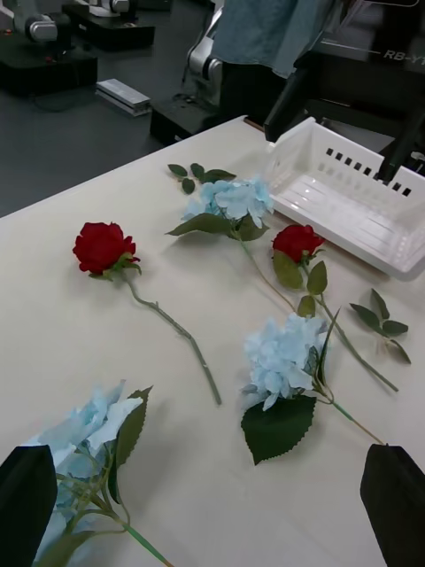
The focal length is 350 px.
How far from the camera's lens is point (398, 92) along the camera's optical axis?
261mm

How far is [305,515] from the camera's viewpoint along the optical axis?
14.35 inches

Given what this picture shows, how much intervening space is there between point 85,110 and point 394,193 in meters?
2.238

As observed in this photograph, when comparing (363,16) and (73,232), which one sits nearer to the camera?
(363,16)

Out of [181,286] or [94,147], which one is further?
[94,147]

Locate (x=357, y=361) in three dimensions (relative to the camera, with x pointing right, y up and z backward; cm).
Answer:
(22.0, -11.8, -51.9)

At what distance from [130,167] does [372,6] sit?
1.765 feet

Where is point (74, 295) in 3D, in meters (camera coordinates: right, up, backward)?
(-0.187, -0.016, -0.478)

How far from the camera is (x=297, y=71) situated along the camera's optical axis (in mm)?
282

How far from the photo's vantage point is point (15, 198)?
1666 mm

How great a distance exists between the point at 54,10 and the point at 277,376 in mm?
3421

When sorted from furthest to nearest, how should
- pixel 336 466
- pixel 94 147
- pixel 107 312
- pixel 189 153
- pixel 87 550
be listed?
pixel 94 147 > pixel 189 153 > pixel 107 312 > pixel 336 466 > pixel 87 550

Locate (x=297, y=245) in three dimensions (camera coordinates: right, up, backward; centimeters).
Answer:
(14.4, 6.3, -58.0)

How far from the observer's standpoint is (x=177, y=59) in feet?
11.295

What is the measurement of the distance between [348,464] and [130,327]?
319mm

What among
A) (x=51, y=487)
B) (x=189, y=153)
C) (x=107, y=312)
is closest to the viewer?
(x=51, y=487)

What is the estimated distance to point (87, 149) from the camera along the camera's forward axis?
81.56 inches

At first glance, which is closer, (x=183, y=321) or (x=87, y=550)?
(x=87, y=550)

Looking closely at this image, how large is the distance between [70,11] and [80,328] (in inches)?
149.00

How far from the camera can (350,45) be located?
26.0 centimetres

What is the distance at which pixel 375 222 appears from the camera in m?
0.788

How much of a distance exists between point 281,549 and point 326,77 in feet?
1.429

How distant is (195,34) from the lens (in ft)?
13.750
